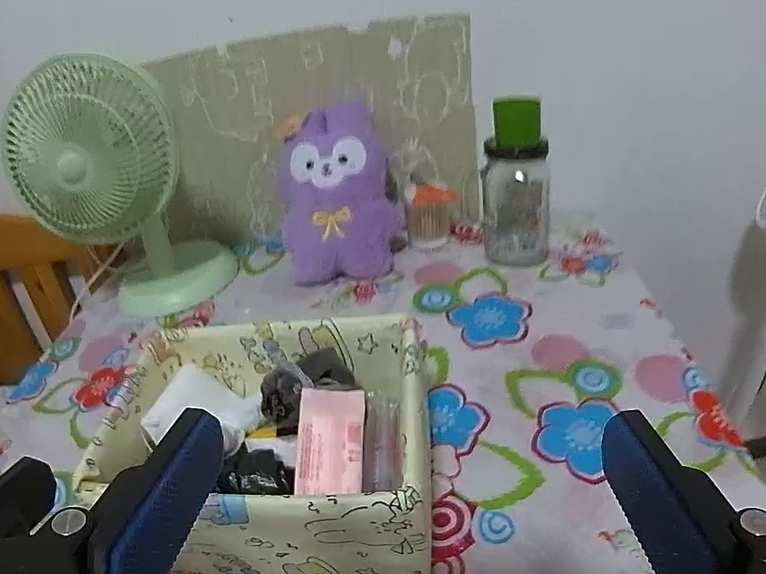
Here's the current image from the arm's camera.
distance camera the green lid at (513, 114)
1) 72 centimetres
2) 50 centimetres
2
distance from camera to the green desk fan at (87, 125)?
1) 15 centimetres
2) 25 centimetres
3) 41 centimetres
3
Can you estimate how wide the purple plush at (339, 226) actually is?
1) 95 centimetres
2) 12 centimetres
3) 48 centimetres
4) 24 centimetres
2
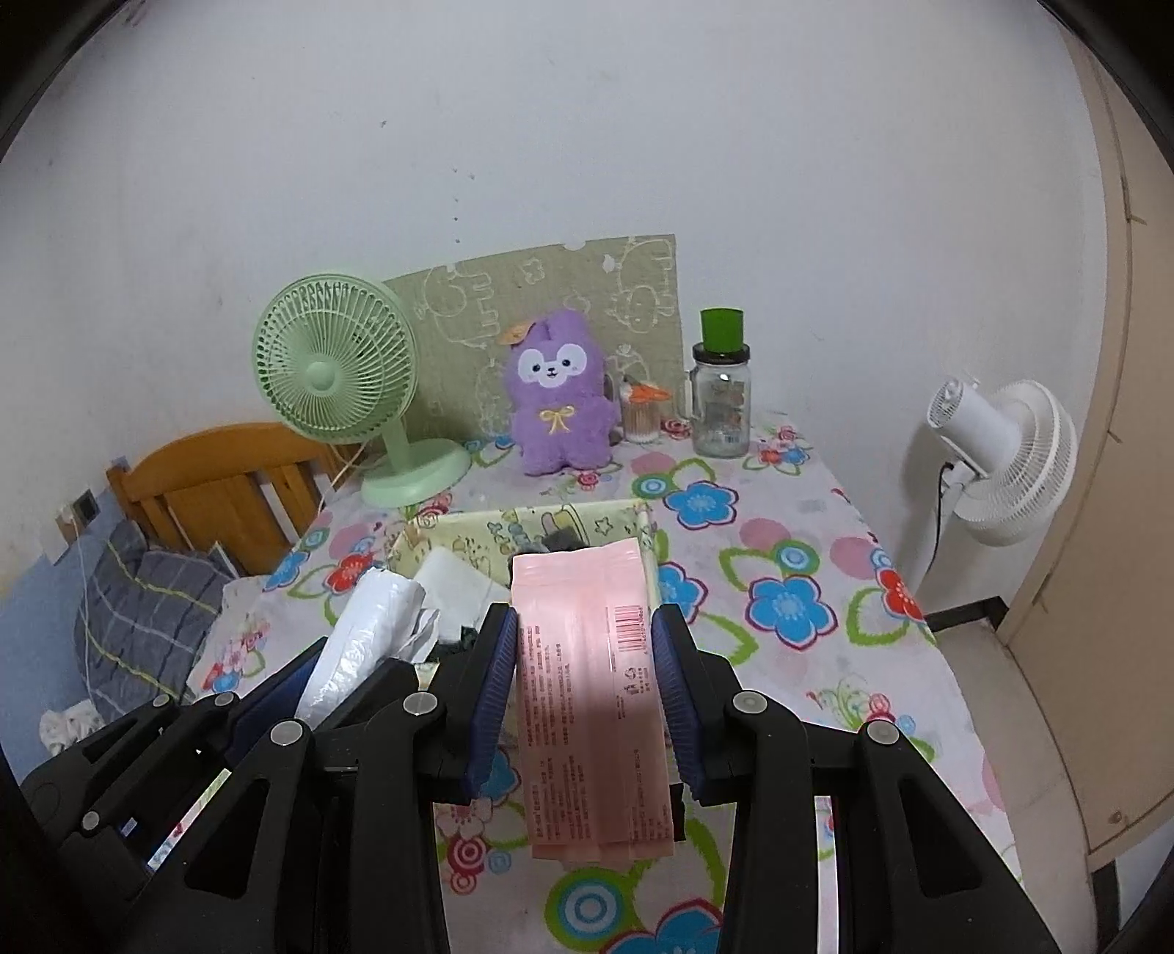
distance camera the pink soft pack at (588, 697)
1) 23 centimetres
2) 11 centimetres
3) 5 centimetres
2
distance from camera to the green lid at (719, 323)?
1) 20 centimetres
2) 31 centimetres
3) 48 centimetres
3
